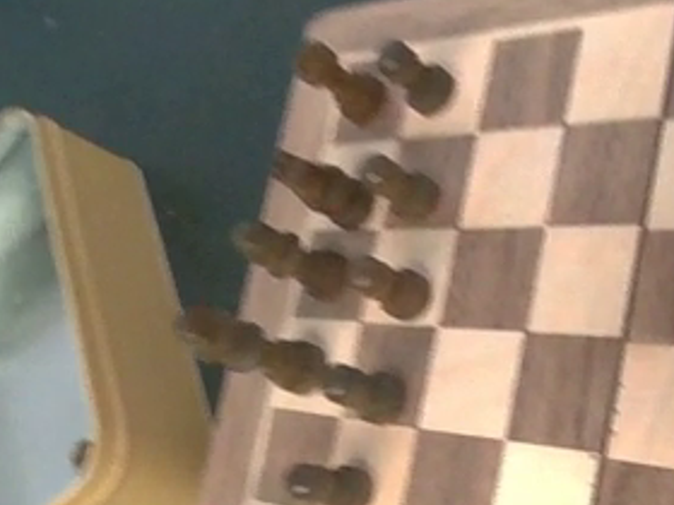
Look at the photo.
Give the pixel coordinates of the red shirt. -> Can't see any red shirt.
Find the board and give the pixel. -> <663, 426>
